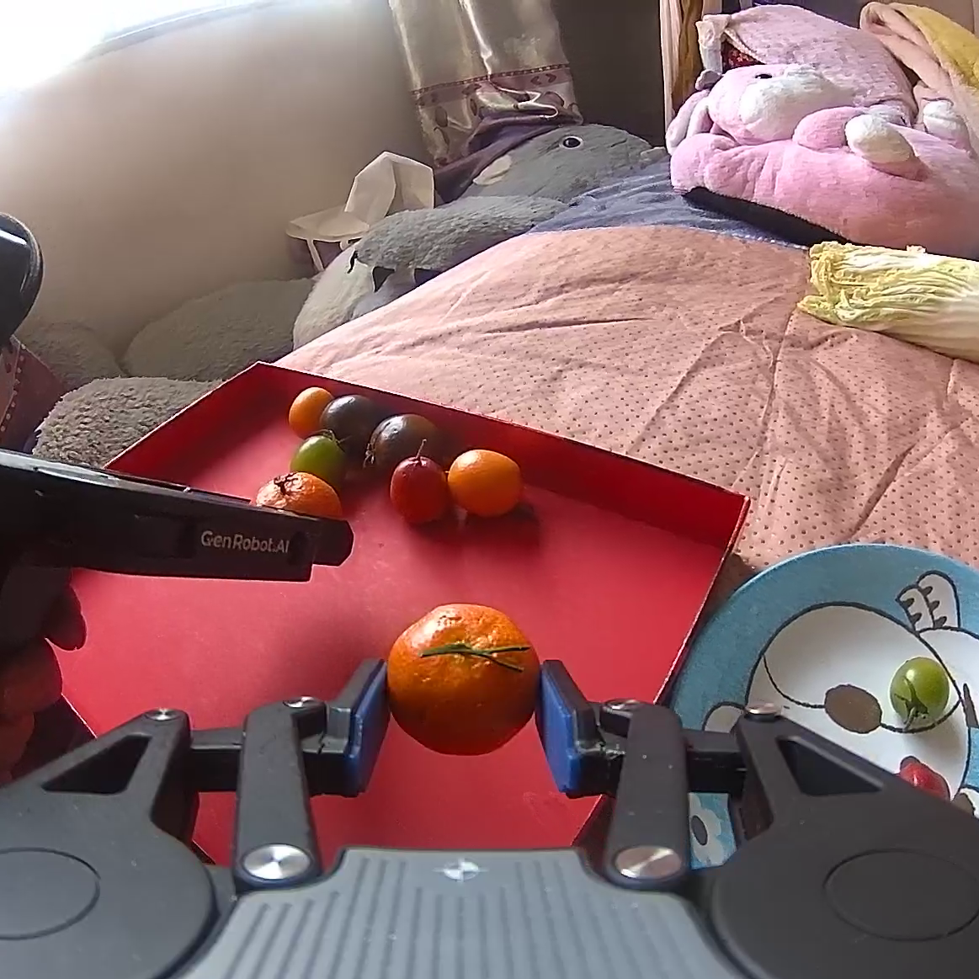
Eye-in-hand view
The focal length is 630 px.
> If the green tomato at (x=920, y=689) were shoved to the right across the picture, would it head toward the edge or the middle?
the edge
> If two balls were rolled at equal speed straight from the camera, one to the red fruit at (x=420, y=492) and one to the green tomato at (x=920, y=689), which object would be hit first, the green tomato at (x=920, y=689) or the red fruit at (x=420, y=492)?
the green tomato
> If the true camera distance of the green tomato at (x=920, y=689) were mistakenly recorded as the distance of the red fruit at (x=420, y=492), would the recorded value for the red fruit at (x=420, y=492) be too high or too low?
too low
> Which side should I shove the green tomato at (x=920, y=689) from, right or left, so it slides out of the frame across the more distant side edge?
right
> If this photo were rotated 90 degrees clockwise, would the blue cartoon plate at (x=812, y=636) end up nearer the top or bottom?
bottom
